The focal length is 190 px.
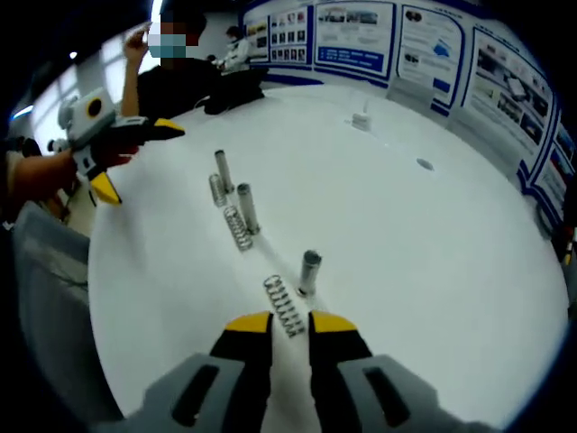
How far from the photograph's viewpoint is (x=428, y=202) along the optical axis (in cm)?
22.7

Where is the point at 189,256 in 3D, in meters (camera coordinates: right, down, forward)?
(-0.102, 0.033, 0.170)

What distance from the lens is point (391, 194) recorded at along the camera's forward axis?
0.764 ft

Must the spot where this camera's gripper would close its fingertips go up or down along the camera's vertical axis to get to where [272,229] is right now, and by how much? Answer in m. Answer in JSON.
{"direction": "up", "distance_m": 0.055}

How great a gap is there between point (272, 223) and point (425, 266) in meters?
0.174

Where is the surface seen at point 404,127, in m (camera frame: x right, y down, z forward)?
(0.332, -0.282, 0.437)

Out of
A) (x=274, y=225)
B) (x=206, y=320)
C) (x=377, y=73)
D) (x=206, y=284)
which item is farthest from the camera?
(x=377, y=73)

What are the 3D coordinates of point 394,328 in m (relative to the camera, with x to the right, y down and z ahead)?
(0.087, 0.090, 0.126)

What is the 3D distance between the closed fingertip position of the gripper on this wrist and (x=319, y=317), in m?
0.038

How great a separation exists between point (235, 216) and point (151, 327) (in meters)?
0.148

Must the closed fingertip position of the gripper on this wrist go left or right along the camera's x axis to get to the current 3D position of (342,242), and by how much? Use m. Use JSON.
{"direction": "right", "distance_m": 0.046}

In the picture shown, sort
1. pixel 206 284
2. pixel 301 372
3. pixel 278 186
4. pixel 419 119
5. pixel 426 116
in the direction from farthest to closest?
1. pixel 426 116
2. pixel 419 119
3. pixel 278 186
4. pixel 206 284
5. pixel 301 372

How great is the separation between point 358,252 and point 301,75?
10.284ft

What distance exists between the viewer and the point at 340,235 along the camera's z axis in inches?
7.44

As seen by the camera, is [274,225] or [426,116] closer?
[274,225]

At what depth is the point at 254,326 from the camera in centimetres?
8.9

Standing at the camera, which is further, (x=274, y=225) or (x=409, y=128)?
(x=409, y=128)

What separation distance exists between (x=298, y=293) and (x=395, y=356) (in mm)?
102

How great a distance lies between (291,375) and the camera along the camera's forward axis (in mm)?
107

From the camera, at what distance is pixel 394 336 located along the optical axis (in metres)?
0.121

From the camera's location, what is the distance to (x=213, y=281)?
0.154 meters

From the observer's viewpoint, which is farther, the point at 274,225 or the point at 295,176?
the point at 295,176

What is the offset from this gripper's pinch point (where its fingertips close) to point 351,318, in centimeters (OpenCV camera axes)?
(4.4, 1.6, 1.0)

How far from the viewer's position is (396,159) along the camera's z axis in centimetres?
29.9

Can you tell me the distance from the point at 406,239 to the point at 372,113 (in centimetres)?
49.6

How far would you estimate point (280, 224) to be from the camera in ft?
0.648

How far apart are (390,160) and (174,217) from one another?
13.85 inches
